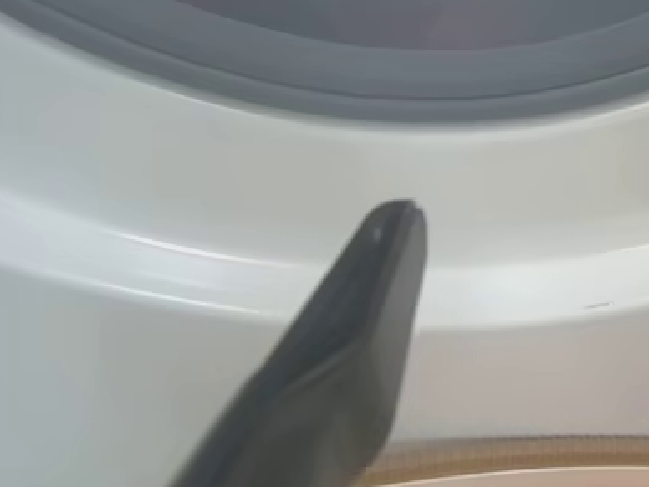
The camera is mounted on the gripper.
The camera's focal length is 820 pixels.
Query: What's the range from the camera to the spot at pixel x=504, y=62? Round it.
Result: ~9 inches
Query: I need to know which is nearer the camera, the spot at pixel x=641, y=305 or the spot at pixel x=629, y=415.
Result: The spot at pixel x=641, y=305
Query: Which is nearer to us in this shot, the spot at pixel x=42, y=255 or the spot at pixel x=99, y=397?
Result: The spot at pixel x=42, y=255
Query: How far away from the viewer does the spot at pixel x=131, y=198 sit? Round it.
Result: ~11 inches
